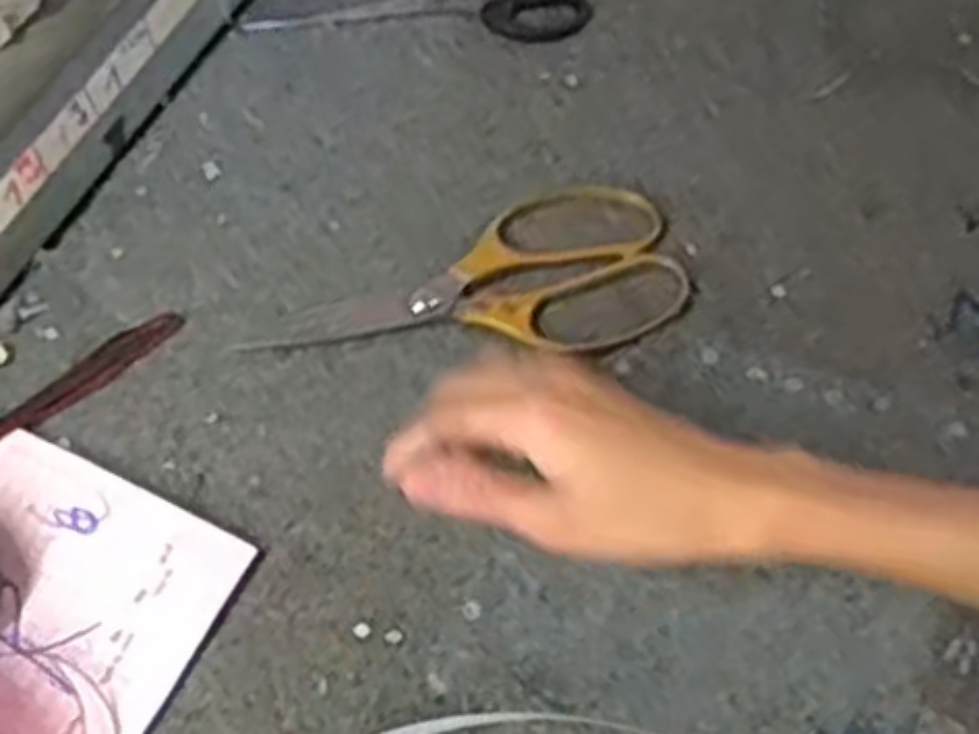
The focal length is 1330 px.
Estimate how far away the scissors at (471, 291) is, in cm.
58.6
